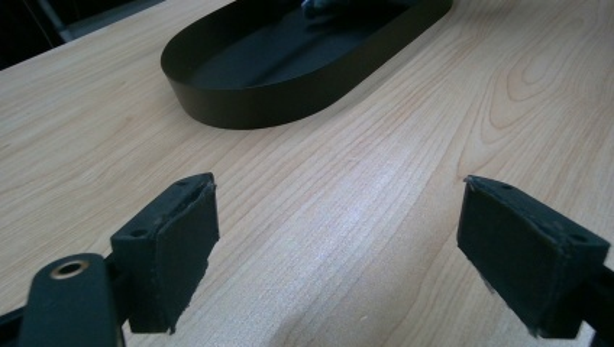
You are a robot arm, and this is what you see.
<question>What is the distance between the camera and the point at <18, 174> (metres)?</question>
<answer>0.210 meters</answer>
<question>How far is the point at <116, 140> from the point at <18, 42> (metres)?</question>
<answer>1.532 meters</answer>
<question>If I'm looking through this camera, how far away is the point at <368, 195> (metres)?</question>
<answer>0.158 meters</answer>
<question>Tell which is farther away: the point at <251, 103> or the point at <255, 18>.</question>
<answer>The point at <255, 18></answer>
<question>Which of the point at <18, 42> and the point at <116, 140> is at the front, depth-wise?</question>
<answer>The point at <116, 140></answer>
<question>What distance separates the point at <604, 174> from the camera (metres)?</question>
<answer>0.146 meters</answer>
<question>If you measured straight from the point at <18, 174> to the point at <255, 18> with a ruler, what would you get (metres)?</question>
<answer>0.240 meters</answer>
